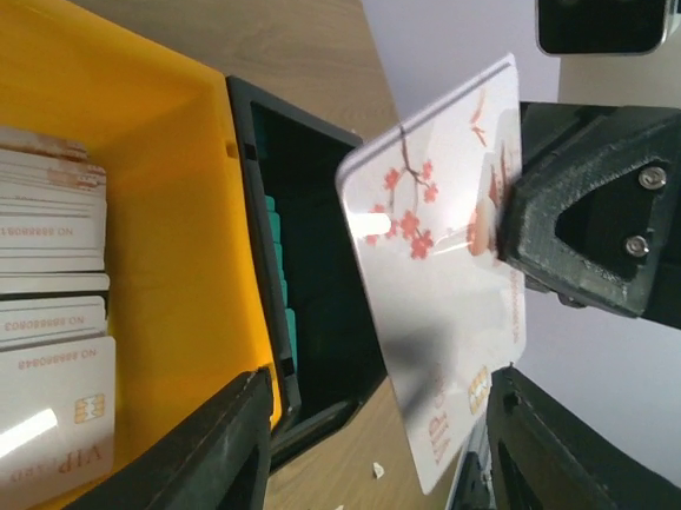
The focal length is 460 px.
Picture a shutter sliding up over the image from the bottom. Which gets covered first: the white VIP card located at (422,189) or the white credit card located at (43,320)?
the white credit card
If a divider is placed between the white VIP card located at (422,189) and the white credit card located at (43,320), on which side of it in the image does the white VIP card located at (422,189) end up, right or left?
right
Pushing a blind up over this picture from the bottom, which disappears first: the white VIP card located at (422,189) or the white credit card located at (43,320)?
the white credit card
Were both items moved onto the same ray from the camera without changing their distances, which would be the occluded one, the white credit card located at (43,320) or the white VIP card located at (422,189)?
the white credit card
